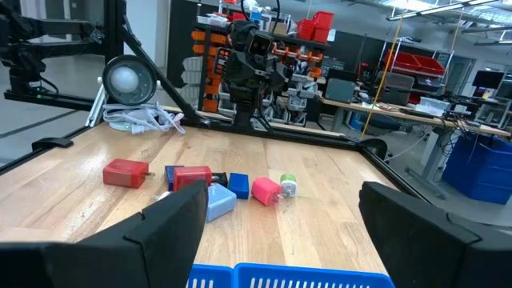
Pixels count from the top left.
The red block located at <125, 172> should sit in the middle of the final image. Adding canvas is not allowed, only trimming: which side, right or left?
Right.

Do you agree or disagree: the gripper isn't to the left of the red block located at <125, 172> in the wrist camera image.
Agree.

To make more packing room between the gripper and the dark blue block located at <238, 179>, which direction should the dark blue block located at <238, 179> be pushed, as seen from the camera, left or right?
Left.

